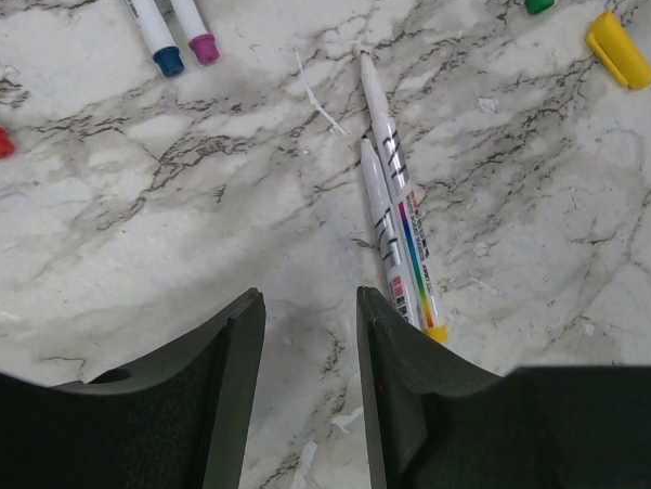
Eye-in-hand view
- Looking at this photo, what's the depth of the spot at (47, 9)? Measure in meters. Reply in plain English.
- The spot at (47, 9) is at a depth of 0.160 meters.
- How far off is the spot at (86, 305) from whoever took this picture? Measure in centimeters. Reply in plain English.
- In camera coordinates, the spot at (86, 305) has a depth of 16.4 centimeters.
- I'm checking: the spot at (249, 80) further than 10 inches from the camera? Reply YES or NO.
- NO
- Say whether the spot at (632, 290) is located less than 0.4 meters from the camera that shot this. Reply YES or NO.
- YES
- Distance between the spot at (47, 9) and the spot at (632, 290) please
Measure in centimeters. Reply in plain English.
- In the real scene, the spot at (47, 9) and the spot at (632, 290) are separated by 29.3 centimeters, point to point.
